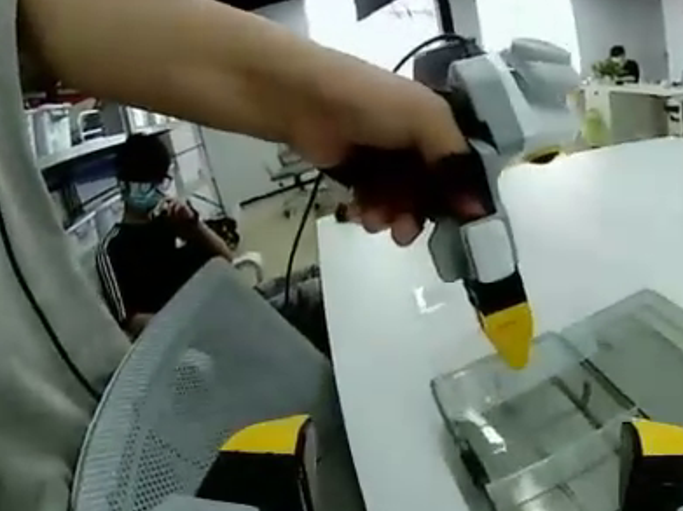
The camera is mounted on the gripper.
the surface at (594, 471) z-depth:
17.8 centimetres
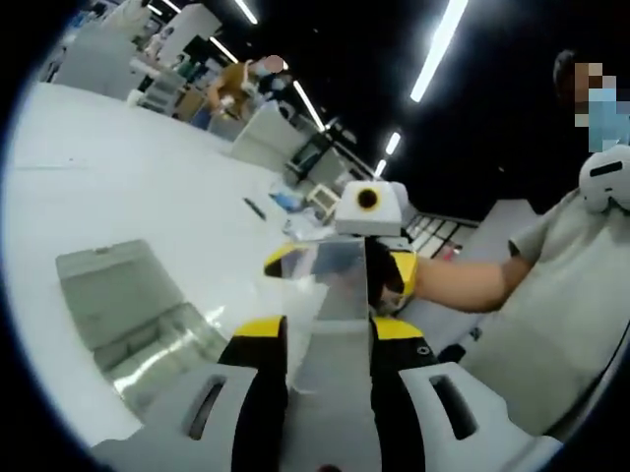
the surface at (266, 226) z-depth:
71.1 centimetres
